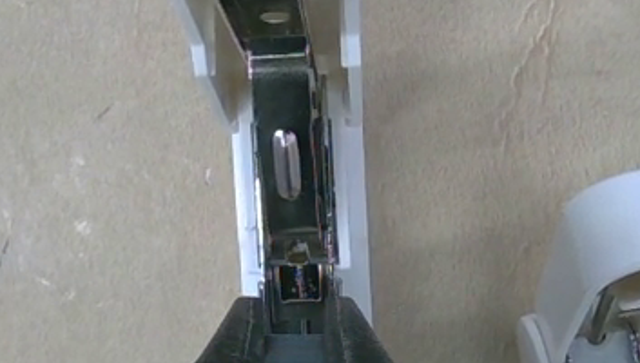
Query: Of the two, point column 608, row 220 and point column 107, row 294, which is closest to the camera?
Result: In this photo, of point column 608, row 220 and point column 107, row 294, the one closer to the camera is point column 608, row 220.
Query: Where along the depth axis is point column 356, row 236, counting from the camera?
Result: The camera is separated from point column 356, row 236 by 17.7 centimeters.
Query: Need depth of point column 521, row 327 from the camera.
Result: As far as I can tell, point column 521, row 327 is 17.6 centimeters from the camera.
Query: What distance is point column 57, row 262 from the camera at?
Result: The depth at point column 57, row 262 is 19.1 centimeters.
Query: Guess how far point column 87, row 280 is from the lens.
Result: In camera coordinates, point column 87, row 280 has a depth of 19.1 centimeters.
